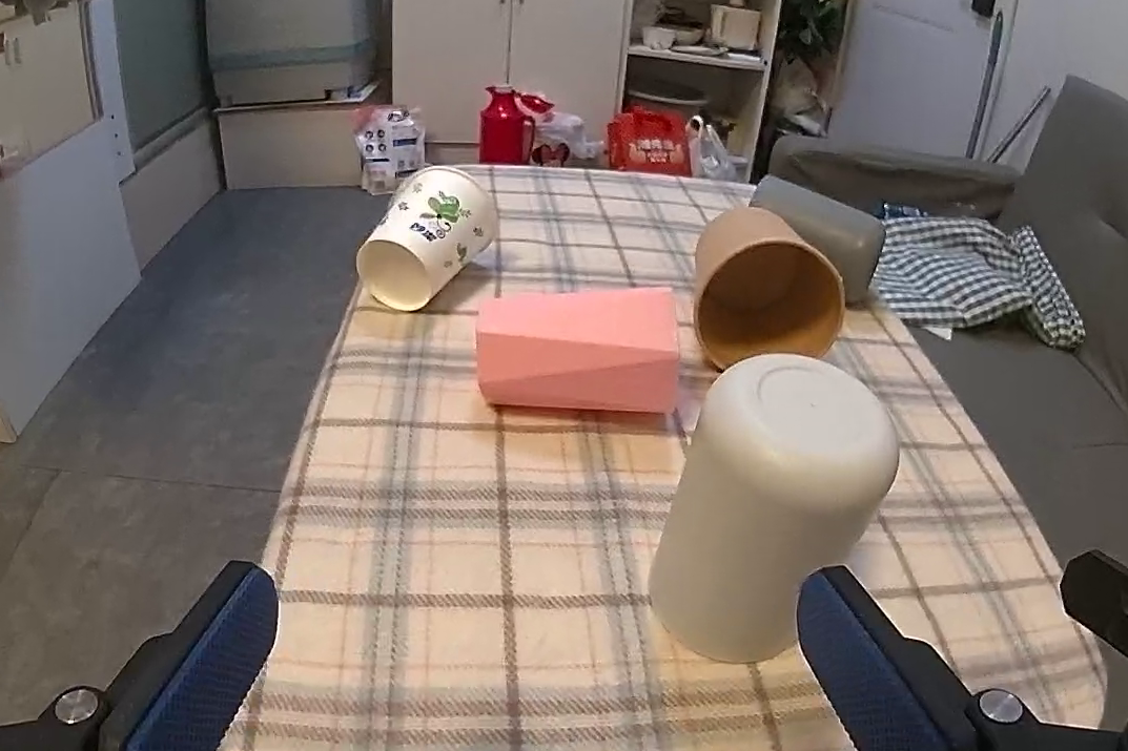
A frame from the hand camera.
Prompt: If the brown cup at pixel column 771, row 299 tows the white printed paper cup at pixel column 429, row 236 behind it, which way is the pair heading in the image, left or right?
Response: right

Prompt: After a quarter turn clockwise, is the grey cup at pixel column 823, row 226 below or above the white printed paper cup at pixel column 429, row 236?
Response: below

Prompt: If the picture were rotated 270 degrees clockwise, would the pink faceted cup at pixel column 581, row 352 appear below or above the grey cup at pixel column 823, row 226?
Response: below

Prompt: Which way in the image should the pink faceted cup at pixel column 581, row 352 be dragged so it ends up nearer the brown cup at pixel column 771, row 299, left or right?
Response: right

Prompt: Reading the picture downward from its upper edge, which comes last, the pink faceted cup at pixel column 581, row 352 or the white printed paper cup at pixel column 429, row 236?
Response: the pink faceted cup

